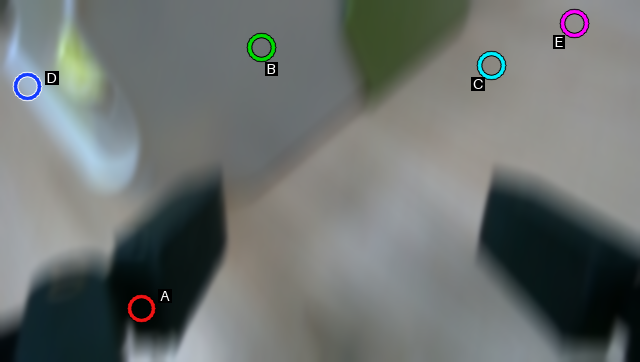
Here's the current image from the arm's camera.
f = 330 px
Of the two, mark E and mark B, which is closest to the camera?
mark B
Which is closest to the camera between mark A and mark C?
mark A
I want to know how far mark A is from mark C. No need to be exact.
10 inches
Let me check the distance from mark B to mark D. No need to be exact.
4 inches
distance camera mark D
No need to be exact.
6 inches
